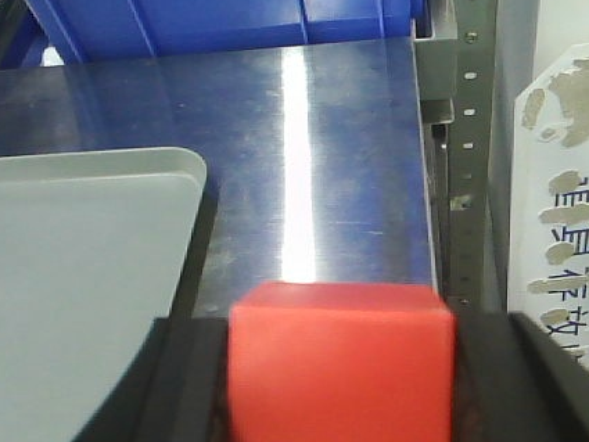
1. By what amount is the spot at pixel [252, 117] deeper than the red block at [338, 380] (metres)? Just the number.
0.397
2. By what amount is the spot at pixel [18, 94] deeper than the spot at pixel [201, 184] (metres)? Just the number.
0.132
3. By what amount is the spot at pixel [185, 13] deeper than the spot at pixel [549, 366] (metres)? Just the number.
0.456
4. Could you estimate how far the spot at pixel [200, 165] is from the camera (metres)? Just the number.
0.437
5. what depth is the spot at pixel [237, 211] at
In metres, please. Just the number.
0.428
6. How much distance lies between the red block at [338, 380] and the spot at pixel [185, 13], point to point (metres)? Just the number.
0.497
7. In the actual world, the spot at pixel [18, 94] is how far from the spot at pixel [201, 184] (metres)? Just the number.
0.223
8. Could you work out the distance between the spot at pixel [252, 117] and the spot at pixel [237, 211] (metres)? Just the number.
0.096
